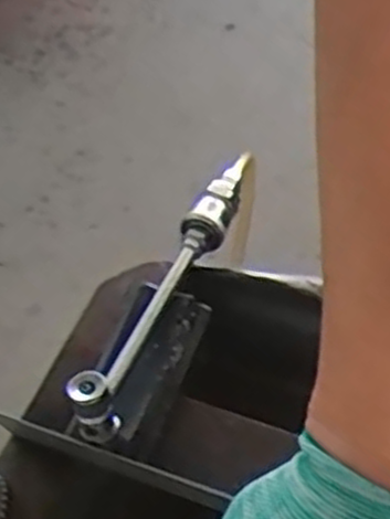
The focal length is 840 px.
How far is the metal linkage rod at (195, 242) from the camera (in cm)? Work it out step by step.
Edge pixels: (245, 152), (80, 438)
Physical size ≈ 16.1 cm
Apparent size = √((245 - 80)² + (438 - 152)²) = 330 px
Depth = focal length · physical size / apparent size = 840 · 16.1 / 330 = 41.0 cm
